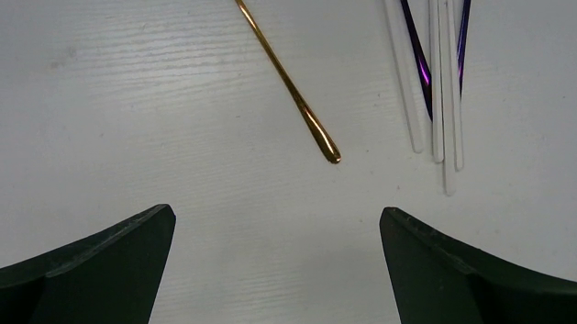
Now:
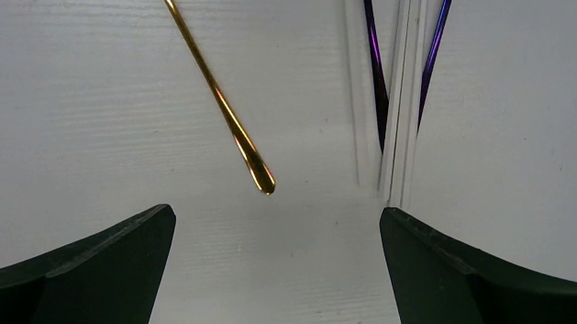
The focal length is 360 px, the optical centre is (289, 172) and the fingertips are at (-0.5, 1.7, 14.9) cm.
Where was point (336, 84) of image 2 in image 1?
[383, 64]
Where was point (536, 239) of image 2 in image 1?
out of view
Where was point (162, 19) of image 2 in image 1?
[240, 26]
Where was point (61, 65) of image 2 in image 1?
[164, 70]
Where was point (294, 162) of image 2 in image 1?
[355, 134]
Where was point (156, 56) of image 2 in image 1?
[236, 55]
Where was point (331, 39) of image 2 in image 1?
[376, 28]
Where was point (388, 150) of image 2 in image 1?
[436, 117]
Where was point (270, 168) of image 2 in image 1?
[334, 141]
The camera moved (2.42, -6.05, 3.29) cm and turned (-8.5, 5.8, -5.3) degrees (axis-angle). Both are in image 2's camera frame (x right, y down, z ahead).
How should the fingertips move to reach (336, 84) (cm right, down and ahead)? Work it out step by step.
In image 1: (383, 64)
Lens distortion: small
Corrected for the turn = (383, 64) rotated by (8.5, -5.8, 5.3) degrees = (361, 14)
Disparity in y = 14 − 84 = -70 px
Pixels from centre = 14 − 172 = -158 px
Depth = (focal length × move down − pixels from centre × move ahead) ÷ disparity = (360 × (-6.05) − (-158) × 3.29) ÷ (-70) = (-2178 − (-519.82)) ÷ (-70) = -1658.18 ÷ (-70) = 23.7 cm
Right of the camera = (x − centre x) × depth ÷ focal length = (336 − 289) × 23.7 ÷ 360 = 3.1 cm
Down from the camera = (y − centre y) × depth ÷ focal length = (84 − 172) × 23.7 ÷ 360 = -5.8 cm
From the fingertips = (right, down, depth) − fingertips = (3.1, -5.8, 23.7) − (-0.5, 1.7, 14.9) = (3.6, -7.5, 8.8) cm
Between the fingers? no
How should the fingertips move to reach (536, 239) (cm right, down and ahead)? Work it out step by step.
In image 1: out of view, so can't triangulate
Estimated depth ≈ 28.9 cm
Right of the camera ≈ 20.1 cm
Down from the camera ≈ 5.4 cm
From the fingertips = (right, down, depth) − fingertips = (20.1, 5.4, 28.9) − (-0.5, 1.7, 14.9) = (20.6, 3.7, 14.0) cm
Between the fingers? no
